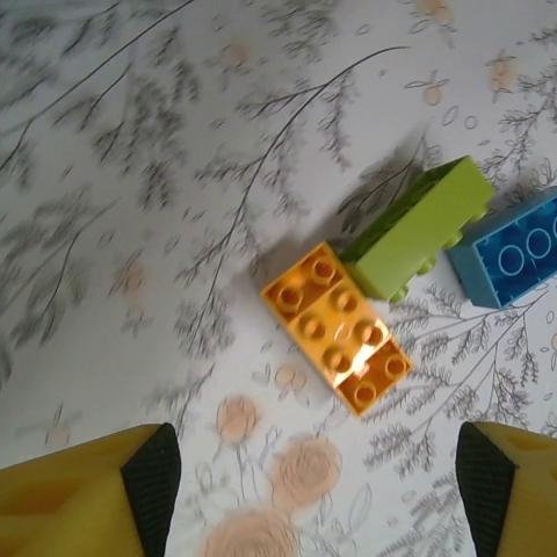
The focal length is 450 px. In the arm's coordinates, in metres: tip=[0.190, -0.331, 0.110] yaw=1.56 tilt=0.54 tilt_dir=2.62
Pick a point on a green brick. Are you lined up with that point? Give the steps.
Green brick: at (416, 226)
Spot straight below the gripper: (251, 369)
Gap right in the picture ~ 0.056 m
Gap up in the picture ~ 0.055 m
Picture right, in the arm's axes = (cos(yaw), sin(yaw)) = (cos(1.56), sin(1.56)) = (0.011, 1.000)
Picture up, in the arm's axes = (-sin(yaw), cos(yaw)) = (-1.000, 0.011)
Move = gap right * picture right + gap up * picture up = 0.056 * (0.011, 1.000) + 0.055 * (-1.000, 0.011) = (-0.054, 0.057) m
New position = tip + move = (0.190, -0.331) + (-0.054, 0.057) = (0.136, -0.274) m
Distance to move = sqrt((-0.054)**2 + 0.057**2) = 0.079 m
Lined up (within 0.02 m)? 0.079 >= 0.02, so no
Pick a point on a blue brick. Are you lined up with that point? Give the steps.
Blue brick: at (526, 244)
Spot straight below the gripper: (251, 369)
Gap right in the picture ~ 0.114 m
Gap up in the picture ~ 0.049 m
Picture right, in the arm's axes = (cos(yaw), sin(yaw)) = (cos(1.56), sin(1.56)) = (0.011, 1.000)
Picture up, in the arm's axes = (-sin(yaw), cos(yaw)) = (-1.000, 0.011)
Move = gap right * picture right + gap up * picture up = 0.114 * (0.011, 1.000) + 0.049 * (-1.000, 0.011) = (-0.048, 0.115) m
New position = tip + move = (0.190, -0.331) + (-0.048, 0.115) = (0.142, -0.216) m
Distance to move = sqrt((-0.048)**2 + 0.115**2) = 0.125 m
Lined up (within 0.02 m)? 0.125 >= 0.02, so no
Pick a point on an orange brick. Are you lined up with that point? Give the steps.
Orange brick: at (334, 328)
Spot straight below the gripper: (251, 369)
Gap right in the picture ~ 0.029 m
Gap up in the picture ~ 0.016 m
Picture right, in the arm's axes = (cos(yaw), sin(yaw)) = (cos(1.56), sin(1.56)) = (0.011, 1.000)
Picture up, in the arm's axes = (-sin(yaw), cos(yaw)) = (-1.000, 0.011)
Move = gap right * picture right + gap up * picture up = 0.029 * (0.011, 1.000) + 0.016 * (-1.000, 0.011) = (-0.016, 0.029) m
New position = tip + move = (0.190, -0.331) + (-0.016, 0.029) = (0.174, -0.302) m
Distance to move = sqrt((-0.016)**2 + 0.029**2) = 0.033 m
Lined up (within 0.02 m)? 0.033 >= 0.02, so no
